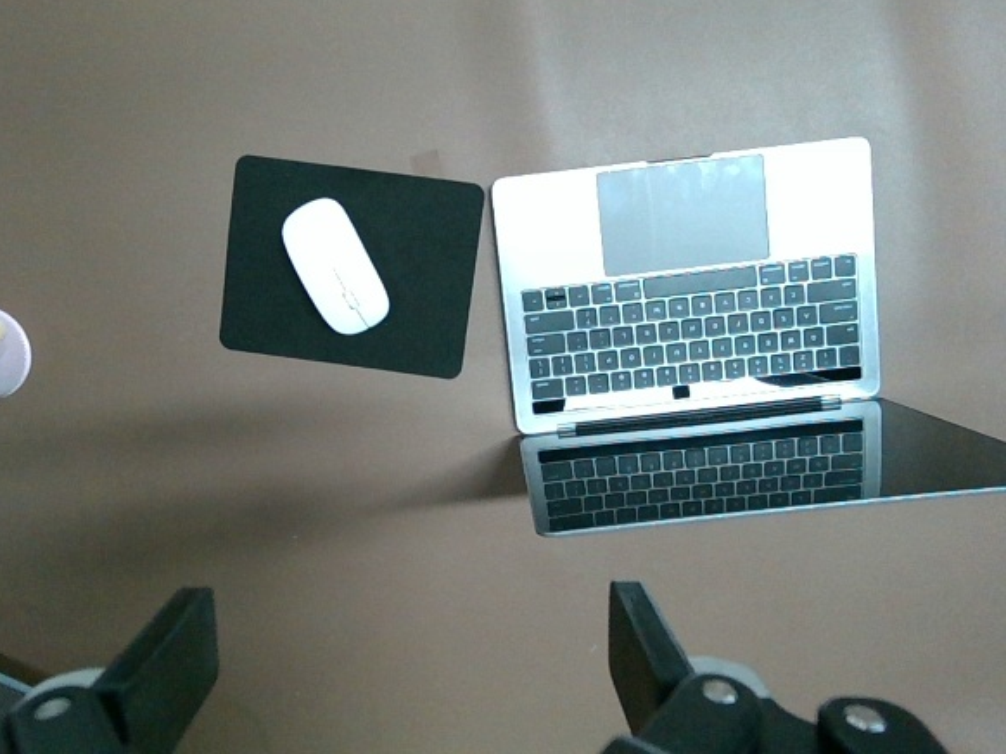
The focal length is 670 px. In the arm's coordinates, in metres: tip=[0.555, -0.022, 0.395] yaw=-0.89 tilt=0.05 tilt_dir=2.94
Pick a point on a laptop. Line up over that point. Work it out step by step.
Laptop: pixel (688, 294)
Going straight down, the gripper lands at: (466, 361)
Gap right in the picture ≈ 0.184 m
Gap up in the picture ≈ 0.052 m
Picture right, in the arm's axes = (cos(yaw), sin(yaw)) = (cos(-0.89), sin(-0.89)) = (0.629, -0.777)
Picture up, in the arm's axes = (-sin(yaw), cos(yaw)) = (0.777, 0.629)
Move = gap right · picture right + gap up · picture up = 0.184 · (0.629, -0.777) + 0.052 · (0.777, 0.629) = (0.156, -0.110) m
Goal = tip + move = (0.555, -0.022) + (0.156, -0.110) = (0.711, -0.132) m
Distance to move = √(0.156² + (-0.110)²) = 0.191 m
Already lined up (within 0.02 m)? 0.191 ≥ 0.02, so no
